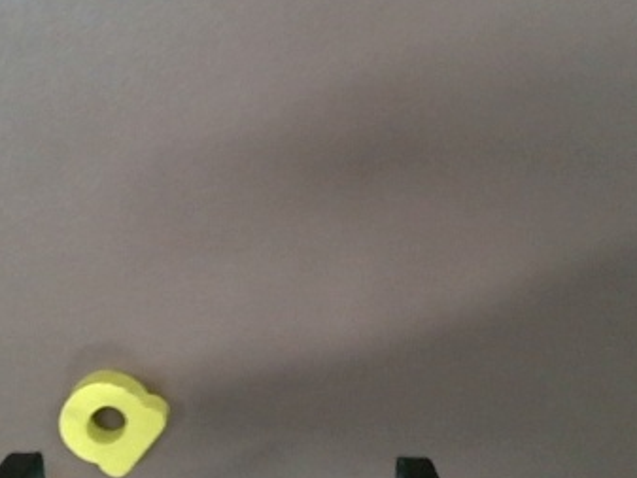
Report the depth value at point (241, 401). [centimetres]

20.3 cm

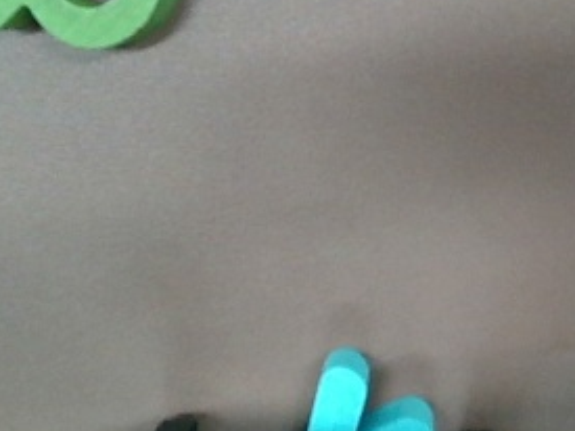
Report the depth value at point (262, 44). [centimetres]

13.7 cm

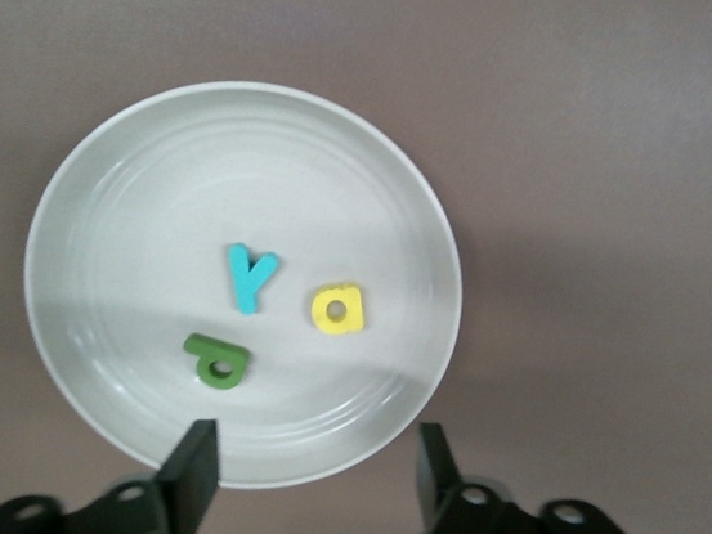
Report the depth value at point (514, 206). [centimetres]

24.6 cm

